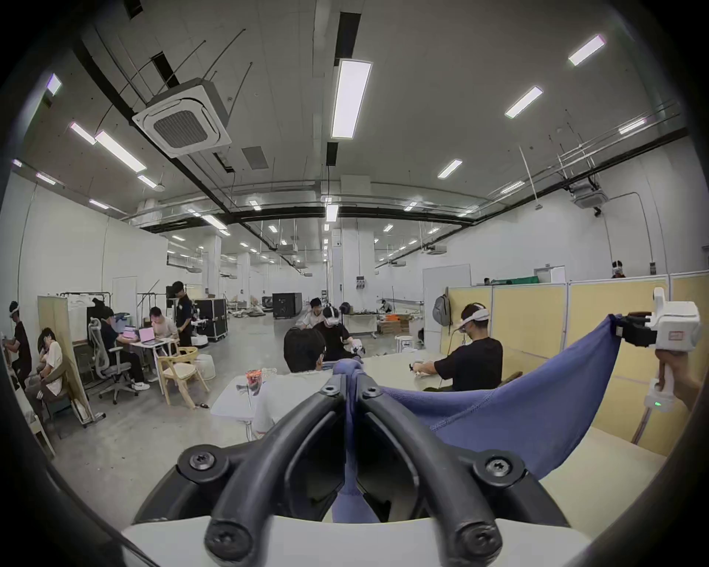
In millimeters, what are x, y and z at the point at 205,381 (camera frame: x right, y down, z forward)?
(-2359, 1526, 2547)

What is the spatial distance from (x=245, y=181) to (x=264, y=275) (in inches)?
135.42

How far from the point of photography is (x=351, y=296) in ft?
20.358

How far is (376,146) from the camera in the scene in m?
4.877

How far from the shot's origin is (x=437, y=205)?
6.575 meters

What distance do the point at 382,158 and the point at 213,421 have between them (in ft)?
22.557

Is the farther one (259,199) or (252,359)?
(259,199)

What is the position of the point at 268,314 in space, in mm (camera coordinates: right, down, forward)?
(-3245, 1128, 7410)

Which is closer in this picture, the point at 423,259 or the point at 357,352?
the point at 357,352

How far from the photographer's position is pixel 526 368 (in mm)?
1484

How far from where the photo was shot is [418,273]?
777.4 cm

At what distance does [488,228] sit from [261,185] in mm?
8396

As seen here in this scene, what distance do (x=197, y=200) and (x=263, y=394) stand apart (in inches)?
260.88

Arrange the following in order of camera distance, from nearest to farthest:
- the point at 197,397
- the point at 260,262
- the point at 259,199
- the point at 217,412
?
the point at 217,412
the point at 197,397
the point at 259,199
the point at 260,262

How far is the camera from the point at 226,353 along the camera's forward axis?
4.183 metres

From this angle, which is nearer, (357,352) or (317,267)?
(357,352)

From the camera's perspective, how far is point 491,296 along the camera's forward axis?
2.114 meters

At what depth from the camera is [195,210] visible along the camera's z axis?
202.70 inches

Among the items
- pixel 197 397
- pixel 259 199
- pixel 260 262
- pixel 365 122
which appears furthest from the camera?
pixel 260 262

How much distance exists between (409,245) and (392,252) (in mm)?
781

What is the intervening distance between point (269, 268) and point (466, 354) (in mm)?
7255

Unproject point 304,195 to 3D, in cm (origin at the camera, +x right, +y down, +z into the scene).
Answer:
(-148.8, -263.2, 570.1)

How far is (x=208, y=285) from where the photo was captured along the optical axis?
6.117 m
